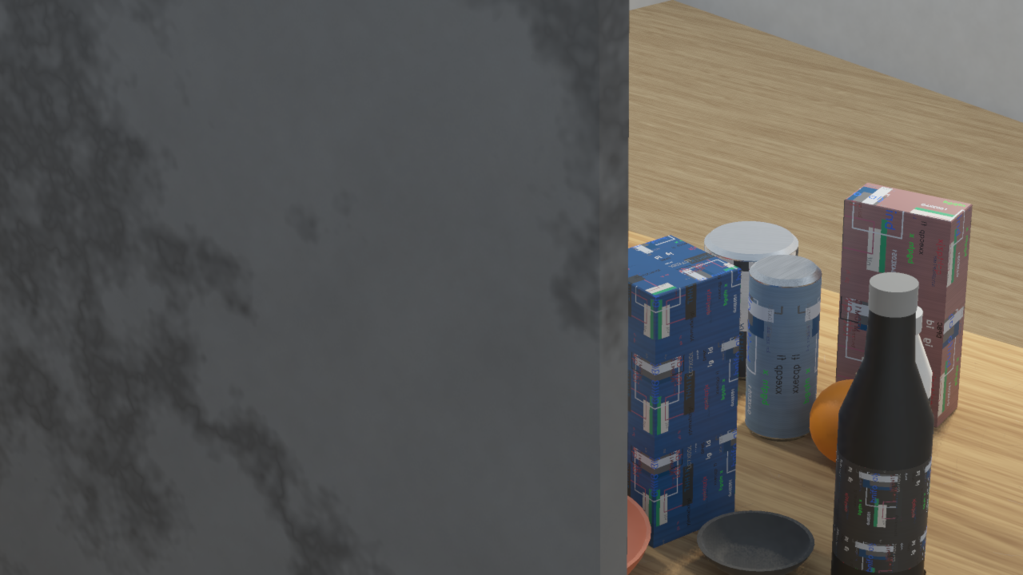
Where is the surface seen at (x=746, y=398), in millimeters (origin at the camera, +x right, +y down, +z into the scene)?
(177, 84, 1659)

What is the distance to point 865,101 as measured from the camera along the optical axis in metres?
4.577

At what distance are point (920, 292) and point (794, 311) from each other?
10.3 centimetres

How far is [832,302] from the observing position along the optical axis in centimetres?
187.4

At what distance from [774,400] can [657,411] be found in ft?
0.622

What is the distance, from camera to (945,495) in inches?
61.91

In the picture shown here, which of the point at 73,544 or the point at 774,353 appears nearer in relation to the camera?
the point at 73,544

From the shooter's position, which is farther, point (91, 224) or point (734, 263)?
point (734, 263)

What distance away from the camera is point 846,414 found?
1381mm

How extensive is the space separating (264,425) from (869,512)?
45.3 centimetres

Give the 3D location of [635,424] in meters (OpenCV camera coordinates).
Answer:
(0.084, 0.093, 1.491)

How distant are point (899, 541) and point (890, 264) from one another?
0.986 feet

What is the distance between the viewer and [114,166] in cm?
112.3

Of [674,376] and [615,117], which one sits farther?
[674,376]

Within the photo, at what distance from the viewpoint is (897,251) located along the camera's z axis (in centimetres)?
162.8

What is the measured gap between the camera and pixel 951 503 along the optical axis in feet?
5.125

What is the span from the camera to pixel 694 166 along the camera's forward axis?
13.959ft
